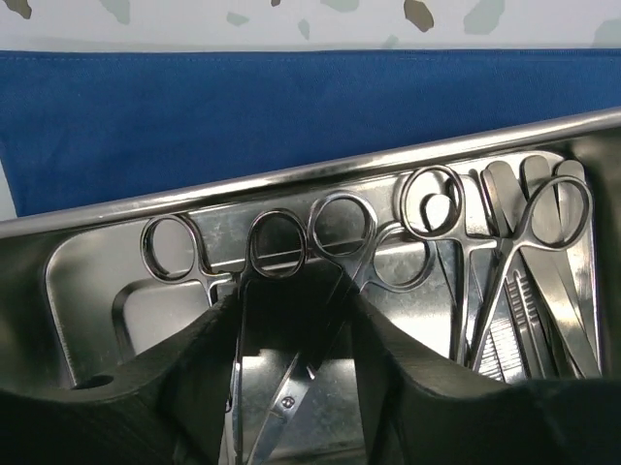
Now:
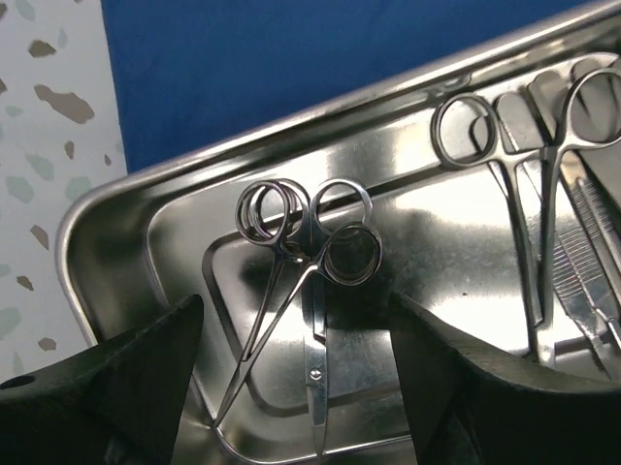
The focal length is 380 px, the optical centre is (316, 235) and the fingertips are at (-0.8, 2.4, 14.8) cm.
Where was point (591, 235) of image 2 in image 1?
[518, 326]
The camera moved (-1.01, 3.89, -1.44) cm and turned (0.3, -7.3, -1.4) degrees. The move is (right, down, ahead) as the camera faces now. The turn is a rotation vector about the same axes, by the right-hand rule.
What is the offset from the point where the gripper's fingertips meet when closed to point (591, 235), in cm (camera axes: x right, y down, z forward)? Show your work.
In image 1: (518, 326)
Lens distortion: small
Corrected for the turn = (518, 326) rotated by (-0.3, 7.3, 1.4) degrees = (583, 342)
Parallax in y = 342 - 235 = 107 px
Pixels from centre = 342 - 235 = 107 px
Depth = (focal length × move down - pixels from centre × move ahead) / parallax = (380 × 3.89 - 107 × (-1.44)) / 107 = (1478.2 - (-154.08)) / 107 = 1632.28 / 107 = 15.3 cm
Right of the camera ≈ 11.3 cm
Down from the camera ≈ 0.0 cm
Offset = (right, down, depth) - fingertips = (11.3, 0.0, 15.3) - (-0.8, 2.4, 14.8) = (12.1, -2.4, 0.5) cm
Is that point where the fingertips would close? no
